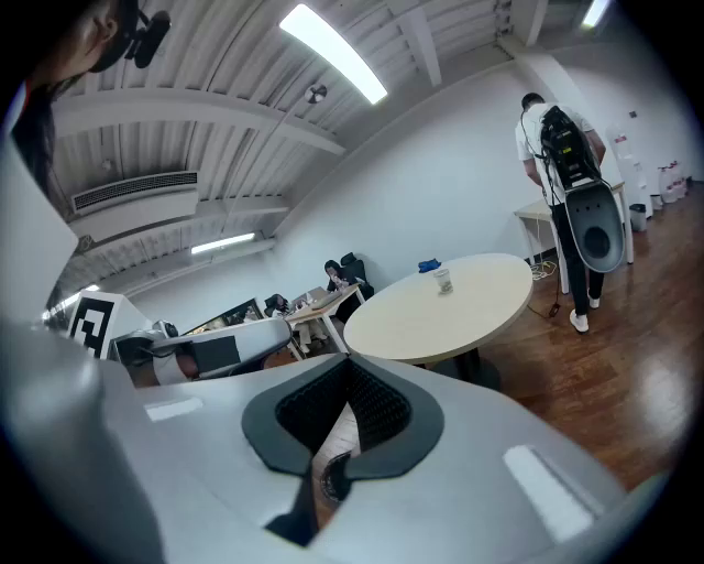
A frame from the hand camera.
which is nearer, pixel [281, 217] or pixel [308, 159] pixel [308, 159]
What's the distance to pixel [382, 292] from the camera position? 1.16 meters
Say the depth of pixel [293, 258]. 3.44 meters
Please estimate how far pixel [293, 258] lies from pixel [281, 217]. 0.88 meters
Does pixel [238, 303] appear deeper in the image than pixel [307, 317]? yes
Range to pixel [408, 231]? 2.13 meters
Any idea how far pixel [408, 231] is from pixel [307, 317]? 1.66 meters
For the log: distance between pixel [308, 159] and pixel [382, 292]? 2.37 meters
